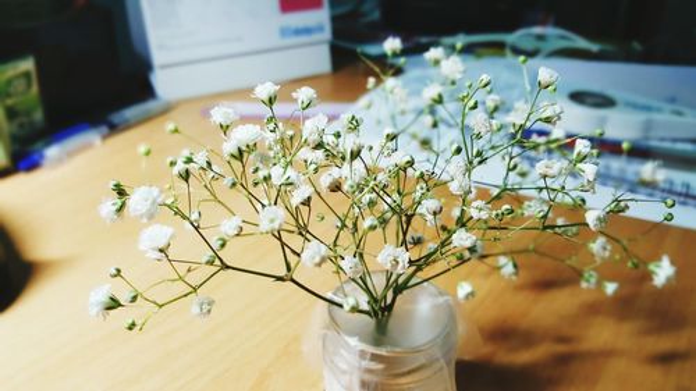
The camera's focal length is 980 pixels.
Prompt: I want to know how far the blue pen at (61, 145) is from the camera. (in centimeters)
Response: 84.1 centimeters

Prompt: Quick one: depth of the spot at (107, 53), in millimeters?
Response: 937 millimeters

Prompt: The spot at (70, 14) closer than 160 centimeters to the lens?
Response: yes

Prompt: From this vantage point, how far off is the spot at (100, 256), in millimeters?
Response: 702 millimeters

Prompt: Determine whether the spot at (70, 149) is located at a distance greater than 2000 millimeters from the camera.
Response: no

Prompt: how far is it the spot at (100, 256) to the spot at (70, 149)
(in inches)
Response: 6.9 inches

